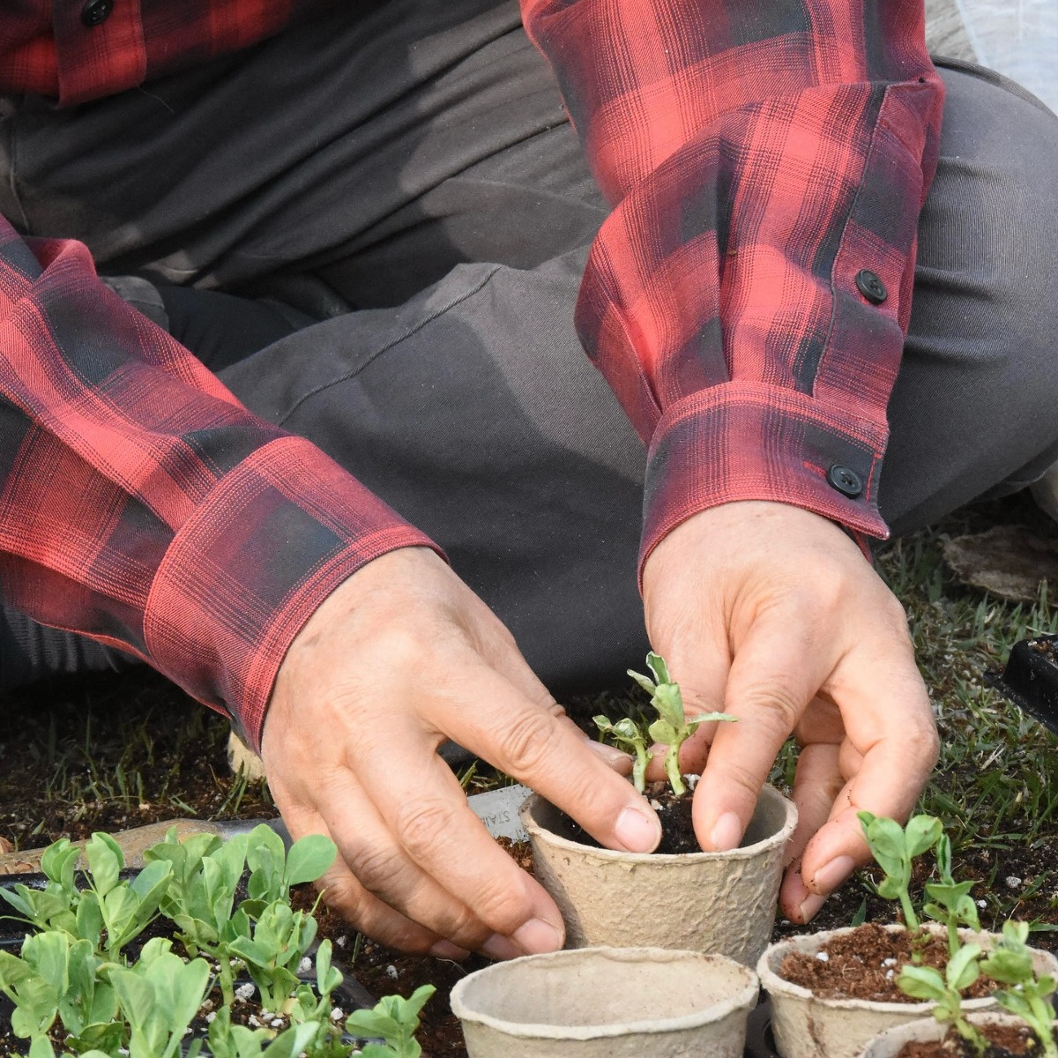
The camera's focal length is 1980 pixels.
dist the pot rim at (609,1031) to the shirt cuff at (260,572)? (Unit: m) Roughly 0.240 meters in a straight line.
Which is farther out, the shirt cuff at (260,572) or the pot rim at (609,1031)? The shirt cuff, it's more distant.
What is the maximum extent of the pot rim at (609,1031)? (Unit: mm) Roughly 90 millimeters at its longest.
